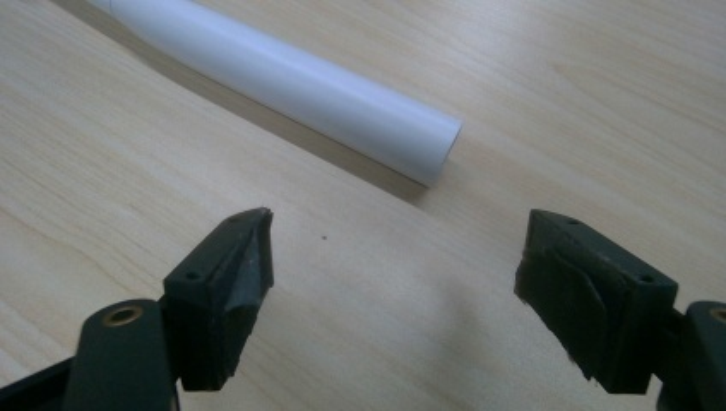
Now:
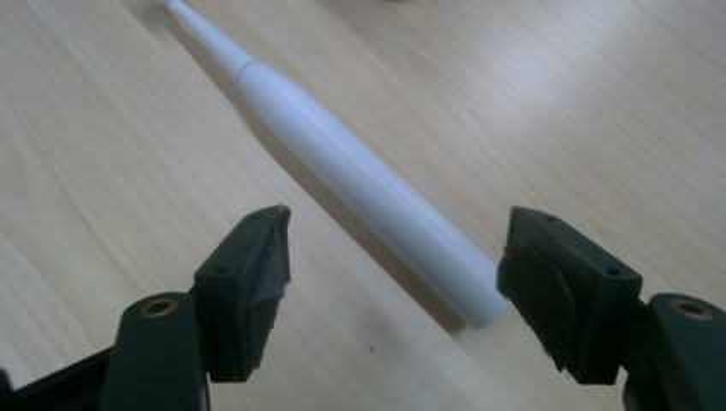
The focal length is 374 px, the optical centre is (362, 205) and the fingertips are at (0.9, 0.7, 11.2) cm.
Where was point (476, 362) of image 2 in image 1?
[443, 221]
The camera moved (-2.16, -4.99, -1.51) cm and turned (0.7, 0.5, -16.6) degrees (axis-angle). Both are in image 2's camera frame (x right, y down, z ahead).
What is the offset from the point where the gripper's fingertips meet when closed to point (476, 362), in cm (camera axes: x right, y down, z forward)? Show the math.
Match in image 1: (443, 221)
Lens distortion: small
With the camera's turn undone = (443, 221) rotated by (-0.7, -0.5, 16.6) degrees = (431, 247)
Disparity in y = 247 - 362 = -115 px
Pixels from centre = 247 - 205 = 42 px
Depth = (focal length * move down - pixels from centre * move ahead) / disparity = (374 * (-4.99) - 42 * (-1.51)) / (-115) = (-1866.26 - (-63.42)) / (-115) = -1802.84 / (-115) = 15.7 cm
Right of the camera = (x - centre x) * depth / focal length = (476 - 362) * 15.7 / 374 = 4.8 cm
Down from the camera = (y - centre y) * depth / focal length = (362 - 205) * 15.7 / 374 = 6.6 cm
From the fingertips = (right, down, depth) - fingertips = (4.8, 6.6, 15.7) - (0.9, 0.7, 11.2) = (3.9, 5.9, 4.5) cm
Would the fingertips close on that exact spot? no
